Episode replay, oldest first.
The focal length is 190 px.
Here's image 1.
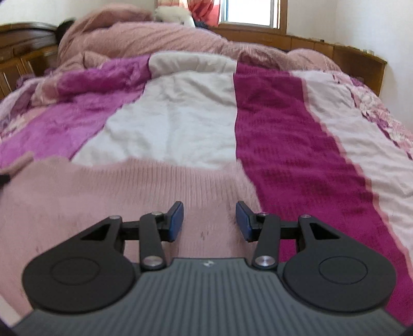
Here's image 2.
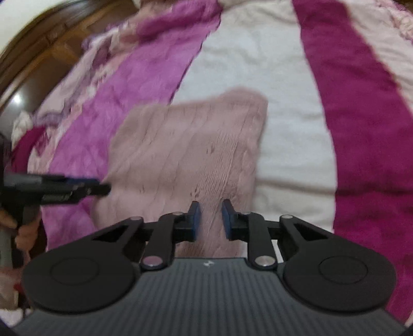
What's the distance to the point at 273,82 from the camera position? 31.0 centimetres
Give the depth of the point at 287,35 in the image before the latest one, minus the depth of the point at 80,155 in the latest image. 138.5 centimetres
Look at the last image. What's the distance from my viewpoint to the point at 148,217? 18.8 centimetres
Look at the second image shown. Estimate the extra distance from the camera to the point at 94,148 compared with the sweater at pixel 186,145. 15.4 centimetres
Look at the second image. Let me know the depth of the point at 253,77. 33.3 centimetres
